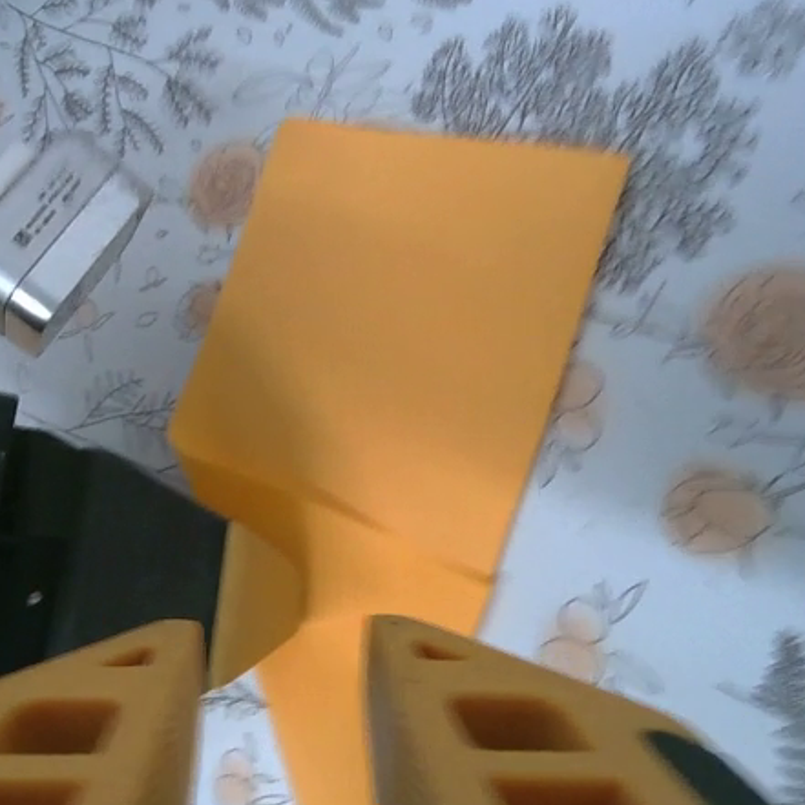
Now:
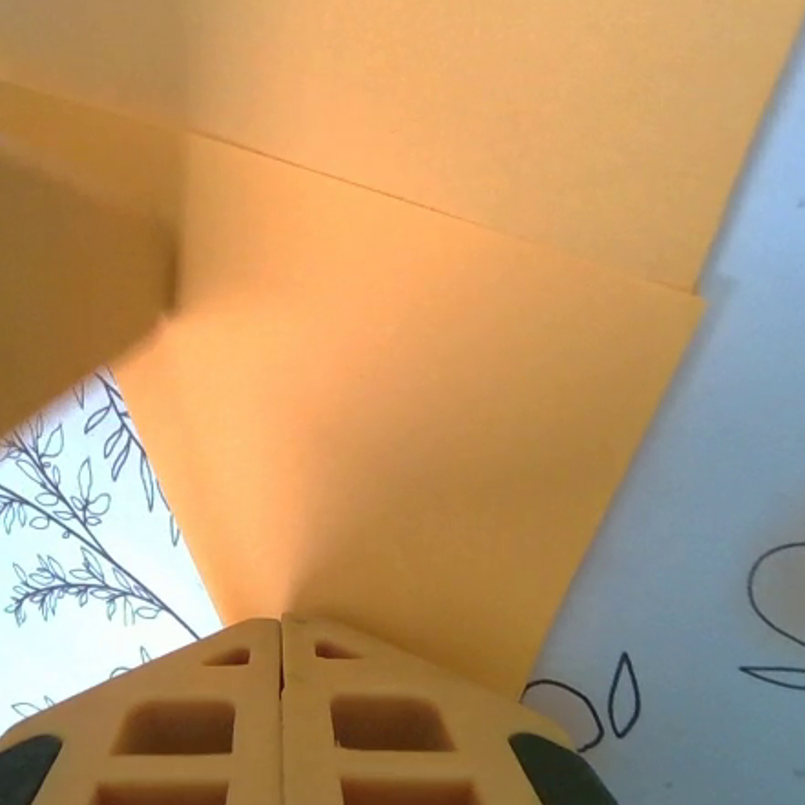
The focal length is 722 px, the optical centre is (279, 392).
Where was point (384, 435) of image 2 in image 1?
[381, 599]
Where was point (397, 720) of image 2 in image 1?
on the gripper
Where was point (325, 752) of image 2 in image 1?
on the gripper
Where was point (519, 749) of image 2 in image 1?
on the gripper
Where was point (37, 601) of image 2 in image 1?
hidden
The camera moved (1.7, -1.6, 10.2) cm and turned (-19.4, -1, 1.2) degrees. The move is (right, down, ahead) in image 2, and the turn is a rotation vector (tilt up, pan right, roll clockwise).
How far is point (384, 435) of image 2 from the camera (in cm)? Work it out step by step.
Same point in image 1: (381, 599)
Lens distortion: small
Without the rotation = (381, 599) rotated by (19.4, 1, -1.2) degrees = (392, 347)
Disparity in y = 347 − 435 = -88 px
Pixels from centre = 347 − 392 = -45 px
Depth = (focal length × move down − pixels from centre × move ahead) ÷ disparity = (722 × (-1.6) − (-45) × 10.2) ÷ (-88) = (-1155.2 − (-459)) ÷ (-88) = -696.2 ÷ (-88) = 7.9 cm
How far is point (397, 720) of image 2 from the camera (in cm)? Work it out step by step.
Same point in image 1: it moves with the camera, so can't triangulate
Depth ≈ 7.3 cm
